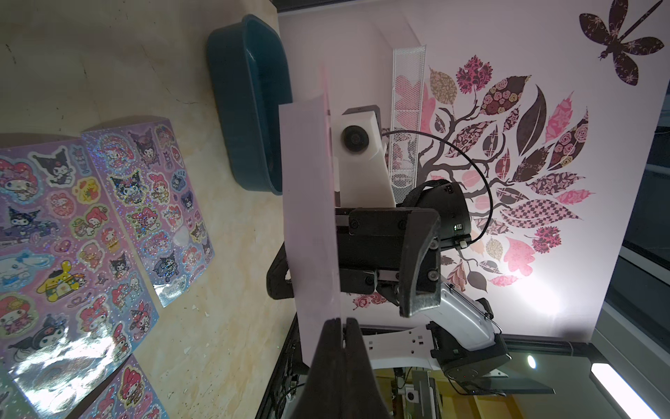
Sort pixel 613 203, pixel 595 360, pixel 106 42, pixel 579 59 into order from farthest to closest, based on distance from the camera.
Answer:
1. pixel 595 360
2. pixel 613 203
3. pixel 579 59
4. pixel 106 42

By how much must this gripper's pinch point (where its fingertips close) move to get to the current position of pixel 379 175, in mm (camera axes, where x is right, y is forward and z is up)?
(34, 94, 70)

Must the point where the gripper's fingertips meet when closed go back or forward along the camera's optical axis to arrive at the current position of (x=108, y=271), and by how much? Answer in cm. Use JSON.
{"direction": "forward", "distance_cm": 9.6}

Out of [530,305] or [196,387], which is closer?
[196,387]

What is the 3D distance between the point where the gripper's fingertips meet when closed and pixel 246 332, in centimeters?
37.4

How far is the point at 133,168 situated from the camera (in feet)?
0.70

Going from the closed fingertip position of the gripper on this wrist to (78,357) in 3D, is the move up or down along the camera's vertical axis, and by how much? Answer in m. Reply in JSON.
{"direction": "down", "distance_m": 0.056}

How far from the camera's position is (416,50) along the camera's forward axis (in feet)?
1.99

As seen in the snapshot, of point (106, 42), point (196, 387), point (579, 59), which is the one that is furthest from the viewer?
point (579, 59)

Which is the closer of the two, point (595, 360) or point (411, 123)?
point (411, 123)

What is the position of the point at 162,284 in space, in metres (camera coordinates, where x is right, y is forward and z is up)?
(-0.181, 0.242, -0.081)

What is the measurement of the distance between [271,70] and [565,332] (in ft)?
3.93

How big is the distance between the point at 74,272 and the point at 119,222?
4.6 centimetres

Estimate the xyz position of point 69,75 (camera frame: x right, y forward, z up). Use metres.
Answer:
(-0.199, 0.173, 0.087)

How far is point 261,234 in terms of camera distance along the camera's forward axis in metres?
0.46

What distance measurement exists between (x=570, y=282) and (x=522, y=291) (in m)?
0.14

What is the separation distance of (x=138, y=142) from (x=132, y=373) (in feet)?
0.65

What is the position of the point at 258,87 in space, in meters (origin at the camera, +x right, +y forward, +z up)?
(-0.149, 0.443, 0.201)

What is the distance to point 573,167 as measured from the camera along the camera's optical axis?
0.66 m

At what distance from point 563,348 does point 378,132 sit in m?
1.11

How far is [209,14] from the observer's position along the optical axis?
1.061ft

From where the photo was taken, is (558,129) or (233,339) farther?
(558,129)

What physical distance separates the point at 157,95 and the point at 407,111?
0.57 m

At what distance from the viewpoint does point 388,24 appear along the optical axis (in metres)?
0.61

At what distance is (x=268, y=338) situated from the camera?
0.48 m

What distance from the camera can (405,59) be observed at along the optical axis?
613 millimetres

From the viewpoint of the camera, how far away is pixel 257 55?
1.367 ft
